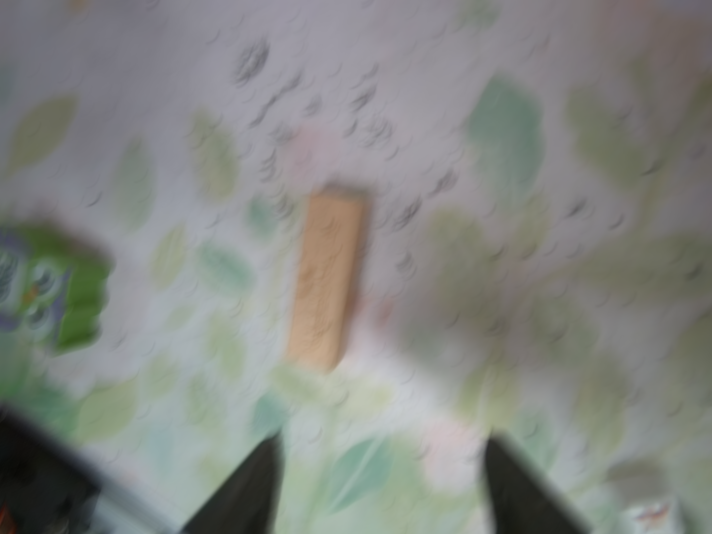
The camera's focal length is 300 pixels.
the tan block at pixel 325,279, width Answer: 2.7 cm
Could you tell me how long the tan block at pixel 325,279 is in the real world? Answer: 7.5 cm
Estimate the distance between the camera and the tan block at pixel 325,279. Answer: 13.5 cm
